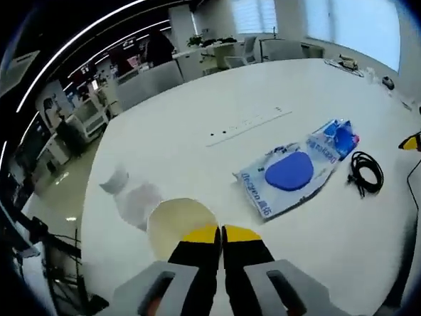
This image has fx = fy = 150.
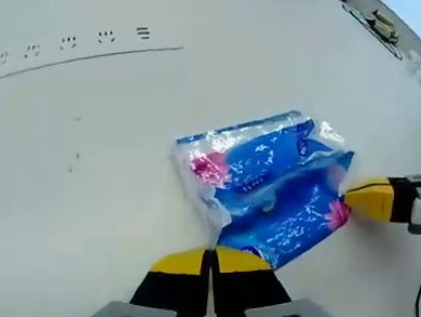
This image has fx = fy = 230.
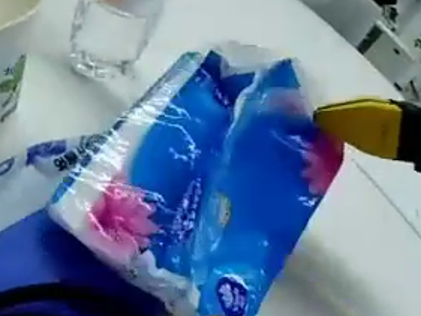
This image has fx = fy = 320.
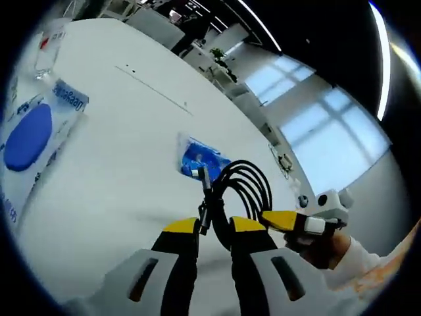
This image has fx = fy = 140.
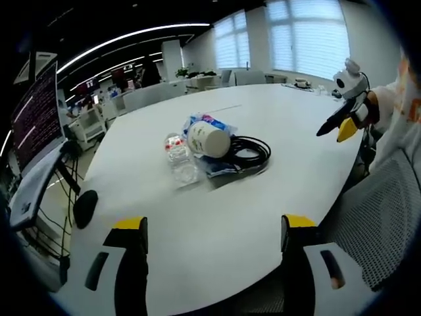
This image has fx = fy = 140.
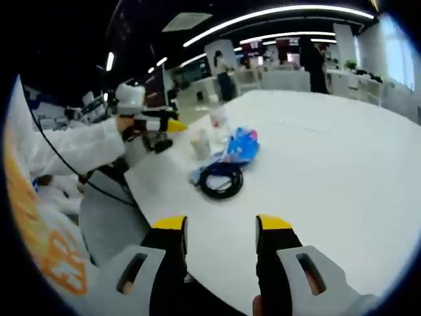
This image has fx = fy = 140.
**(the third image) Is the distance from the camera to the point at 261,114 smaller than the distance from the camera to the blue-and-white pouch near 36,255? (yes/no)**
No.

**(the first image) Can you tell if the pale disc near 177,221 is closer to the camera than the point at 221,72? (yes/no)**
Yes.

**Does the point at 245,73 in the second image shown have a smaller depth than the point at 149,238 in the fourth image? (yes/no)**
No.

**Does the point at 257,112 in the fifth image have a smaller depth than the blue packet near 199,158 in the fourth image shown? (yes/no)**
No.

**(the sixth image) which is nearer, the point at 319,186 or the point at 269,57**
point at 319,186

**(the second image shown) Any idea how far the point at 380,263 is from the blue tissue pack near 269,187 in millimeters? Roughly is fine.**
157

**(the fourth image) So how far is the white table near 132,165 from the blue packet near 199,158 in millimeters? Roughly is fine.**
149

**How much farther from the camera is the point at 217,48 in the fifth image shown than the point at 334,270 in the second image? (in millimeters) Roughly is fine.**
3448

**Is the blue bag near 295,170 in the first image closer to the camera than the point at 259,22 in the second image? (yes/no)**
Yes.

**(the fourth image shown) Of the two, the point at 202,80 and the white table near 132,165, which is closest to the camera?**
white table near 132,165

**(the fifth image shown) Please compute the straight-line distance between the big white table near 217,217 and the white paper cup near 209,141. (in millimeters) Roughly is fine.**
129

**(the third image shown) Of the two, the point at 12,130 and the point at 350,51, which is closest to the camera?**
point at 12,130

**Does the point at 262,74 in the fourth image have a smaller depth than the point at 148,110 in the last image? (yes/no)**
No.

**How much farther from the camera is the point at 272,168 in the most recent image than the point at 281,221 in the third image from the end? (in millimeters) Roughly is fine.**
205

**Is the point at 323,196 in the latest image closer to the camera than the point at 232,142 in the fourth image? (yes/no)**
Yes.

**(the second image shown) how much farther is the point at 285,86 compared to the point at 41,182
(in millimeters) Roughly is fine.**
121

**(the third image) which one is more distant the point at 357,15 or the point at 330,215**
point at 357,15

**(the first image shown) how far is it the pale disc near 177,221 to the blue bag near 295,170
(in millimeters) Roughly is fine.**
238

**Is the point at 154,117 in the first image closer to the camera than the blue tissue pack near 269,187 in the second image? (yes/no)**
No.

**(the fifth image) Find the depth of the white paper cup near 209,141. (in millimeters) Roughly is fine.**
243

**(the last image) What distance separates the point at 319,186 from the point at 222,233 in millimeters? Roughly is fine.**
245

